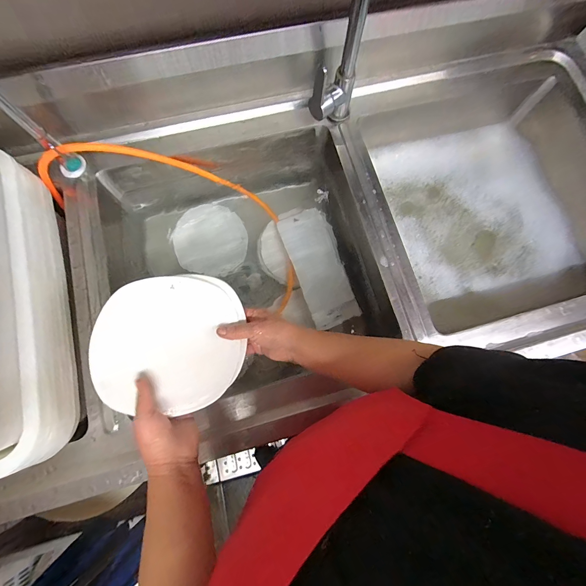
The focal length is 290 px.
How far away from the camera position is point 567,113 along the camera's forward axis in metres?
0.67

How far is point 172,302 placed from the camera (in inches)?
17.26

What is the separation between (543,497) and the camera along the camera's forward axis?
0.16 m

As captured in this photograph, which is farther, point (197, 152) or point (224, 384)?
point (197, 152)

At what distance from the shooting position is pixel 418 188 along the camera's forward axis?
772 millimetres

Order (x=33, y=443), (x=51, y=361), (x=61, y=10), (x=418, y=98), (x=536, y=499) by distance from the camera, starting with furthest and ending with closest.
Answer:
(x=418, y=98) → (x=61, y=10) → (x=51, y=361) → (x=33, y=443) → (x=536, y=499)

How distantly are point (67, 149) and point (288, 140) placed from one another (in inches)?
17.05

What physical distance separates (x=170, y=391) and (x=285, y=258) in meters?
0.42

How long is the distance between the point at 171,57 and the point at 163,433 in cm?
61.1

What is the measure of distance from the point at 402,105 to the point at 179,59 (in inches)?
20.21

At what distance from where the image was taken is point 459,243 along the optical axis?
737 millimetres

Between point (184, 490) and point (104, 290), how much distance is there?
1.243 feet

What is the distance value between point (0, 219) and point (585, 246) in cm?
119.6

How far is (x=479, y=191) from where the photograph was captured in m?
0.76

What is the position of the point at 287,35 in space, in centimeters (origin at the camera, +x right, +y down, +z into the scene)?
(-1.0, -46.5, 52.5)

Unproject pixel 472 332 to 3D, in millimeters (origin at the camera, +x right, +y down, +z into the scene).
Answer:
(334, 73, 543)

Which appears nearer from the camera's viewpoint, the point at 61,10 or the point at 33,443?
the point at 33,443

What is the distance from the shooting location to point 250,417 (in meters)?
0.50

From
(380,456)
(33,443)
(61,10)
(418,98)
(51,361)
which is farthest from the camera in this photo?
(418,98)

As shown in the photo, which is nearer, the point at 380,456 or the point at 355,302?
the point at 380,456

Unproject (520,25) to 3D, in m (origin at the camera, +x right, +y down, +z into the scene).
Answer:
(0.544, -0.639, 0.696)

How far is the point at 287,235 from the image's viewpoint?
728 millimetres

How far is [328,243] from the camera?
28.39 inches
